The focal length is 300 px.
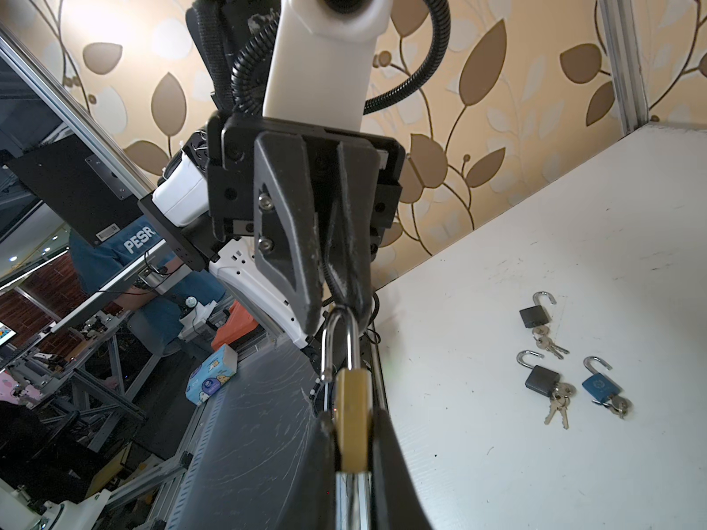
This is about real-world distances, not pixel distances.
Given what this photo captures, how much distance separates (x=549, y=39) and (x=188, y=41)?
0.74 meters

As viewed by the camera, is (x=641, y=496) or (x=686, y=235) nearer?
(x=641, y=496)

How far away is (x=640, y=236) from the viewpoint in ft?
1.50

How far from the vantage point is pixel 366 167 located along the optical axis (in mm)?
134

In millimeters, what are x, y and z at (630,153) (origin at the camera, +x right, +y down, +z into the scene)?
(563, -214, 596)

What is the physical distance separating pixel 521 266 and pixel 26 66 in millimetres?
1024

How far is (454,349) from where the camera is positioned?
50.6cm

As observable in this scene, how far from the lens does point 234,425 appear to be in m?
0.70

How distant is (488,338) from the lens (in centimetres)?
48.1

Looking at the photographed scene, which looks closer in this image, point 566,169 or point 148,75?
point 148,75

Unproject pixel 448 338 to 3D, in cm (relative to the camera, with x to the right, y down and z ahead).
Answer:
(16.9, 12.1, 52.9)

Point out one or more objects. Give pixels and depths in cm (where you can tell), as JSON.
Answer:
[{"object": "steel shackle", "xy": [340, 339]}, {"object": "small brass padlock", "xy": [351, 403], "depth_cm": 8.5}]

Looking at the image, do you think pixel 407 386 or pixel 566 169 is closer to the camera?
pixel 407 386

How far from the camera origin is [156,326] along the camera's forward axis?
1535mm

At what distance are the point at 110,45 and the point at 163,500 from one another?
88.6 cm

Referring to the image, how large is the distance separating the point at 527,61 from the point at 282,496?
91.4 centimetres

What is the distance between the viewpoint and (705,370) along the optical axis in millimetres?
307

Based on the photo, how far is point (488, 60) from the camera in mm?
622
